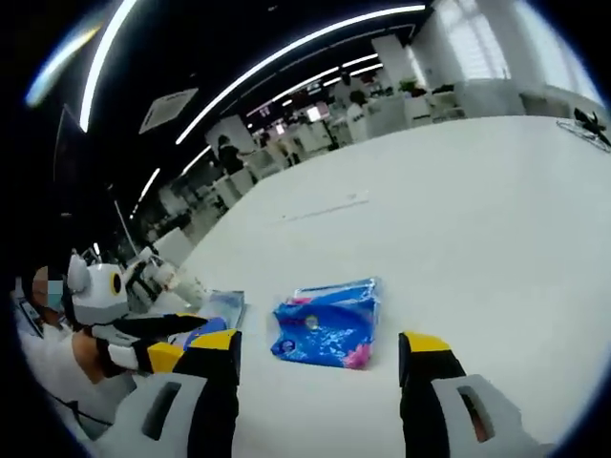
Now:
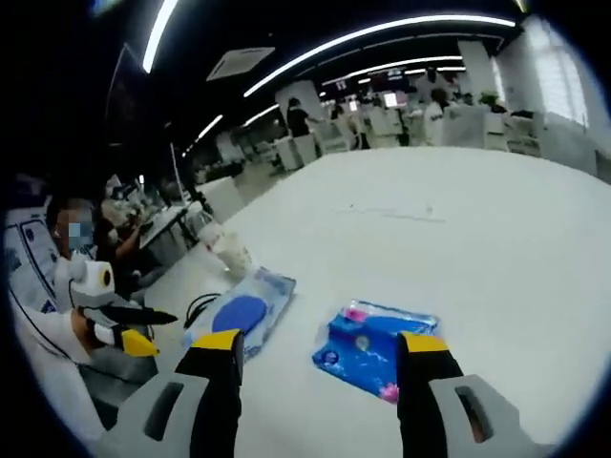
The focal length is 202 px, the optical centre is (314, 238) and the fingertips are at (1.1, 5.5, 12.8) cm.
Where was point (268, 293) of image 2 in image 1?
[223, 310]
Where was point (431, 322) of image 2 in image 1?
[371, 283]
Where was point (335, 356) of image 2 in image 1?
[291, 343]
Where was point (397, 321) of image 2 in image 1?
[340, 293]
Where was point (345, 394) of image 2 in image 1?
[309, 376]
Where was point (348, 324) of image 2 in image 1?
[292, 308]
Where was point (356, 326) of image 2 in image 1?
[299, 308]
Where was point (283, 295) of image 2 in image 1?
[236, 307]
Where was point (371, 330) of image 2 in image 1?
[314, 307]
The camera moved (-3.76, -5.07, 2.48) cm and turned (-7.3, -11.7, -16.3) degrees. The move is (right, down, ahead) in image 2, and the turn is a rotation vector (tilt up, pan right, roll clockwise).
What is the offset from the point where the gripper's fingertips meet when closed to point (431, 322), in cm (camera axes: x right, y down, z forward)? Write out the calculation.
In image 1: (371, 283)
Lens distortion: too large to triangulate
Depth: about 20.1 cm
Right of the camera: about 14.2 cm
Down from the camera: about 10.2 cm
From the fingertips = (right, down, depth) - fingertips = (14.2, 10.2, 20.1) - (1.1, 5.5, 12.8) = (13.1, 4.7, 7.3) cm
Would the fingertips close on that exact spot? no
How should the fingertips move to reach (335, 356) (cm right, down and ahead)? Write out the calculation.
In image 1: (291, 343)
Lens distortion: too large to triangulate
Depth: about 21.3 cm
Right of the camera: about 2.5 cm
Down from the camera: about 14.3 cm
From the fingertips = (right, down, depth) - fingertips = (2.5, 14.3, 21.3) - (1.1, 5.5, 12.8) = (1.4, 8.8, 8.5) cm
Would the fingertips close on that exact spot? no
